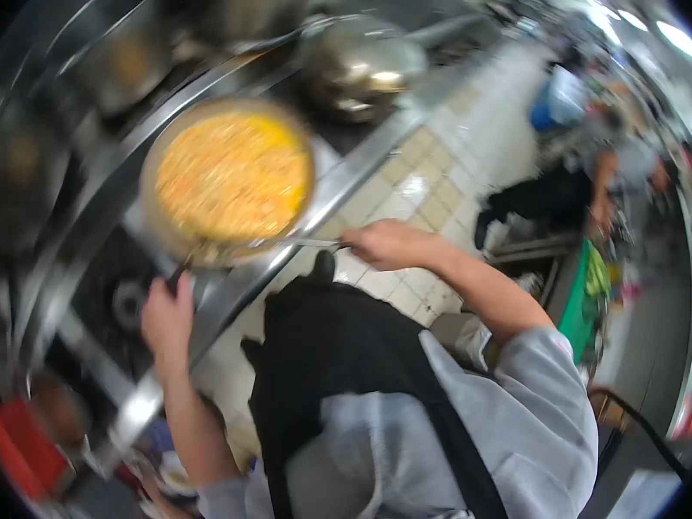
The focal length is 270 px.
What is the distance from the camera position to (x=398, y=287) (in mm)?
1559

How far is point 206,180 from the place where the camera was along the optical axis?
463mm

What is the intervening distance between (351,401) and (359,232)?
255mm

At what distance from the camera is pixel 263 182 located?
50.8cm

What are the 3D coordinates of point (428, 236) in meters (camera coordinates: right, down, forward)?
(0.116, -0.032, 0.361)

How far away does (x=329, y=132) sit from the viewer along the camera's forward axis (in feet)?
2.093

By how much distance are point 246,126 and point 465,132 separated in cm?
186.4

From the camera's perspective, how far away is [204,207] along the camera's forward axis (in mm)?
468

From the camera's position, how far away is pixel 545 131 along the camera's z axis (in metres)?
1.818

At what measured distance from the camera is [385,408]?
210mm

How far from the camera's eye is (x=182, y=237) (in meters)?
0.472

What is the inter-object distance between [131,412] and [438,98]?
8.034ft

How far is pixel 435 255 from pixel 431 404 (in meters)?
0.207

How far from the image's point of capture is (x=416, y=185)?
1648 millimetres

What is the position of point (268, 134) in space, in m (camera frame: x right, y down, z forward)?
(-0.168, -0.270, 0.514)

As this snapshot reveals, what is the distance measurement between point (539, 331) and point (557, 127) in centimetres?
291.1

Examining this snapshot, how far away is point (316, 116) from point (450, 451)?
0.721m

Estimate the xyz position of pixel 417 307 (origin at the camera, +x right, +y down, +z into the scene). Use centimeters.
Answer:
(43.6, 28.8, 155.5)
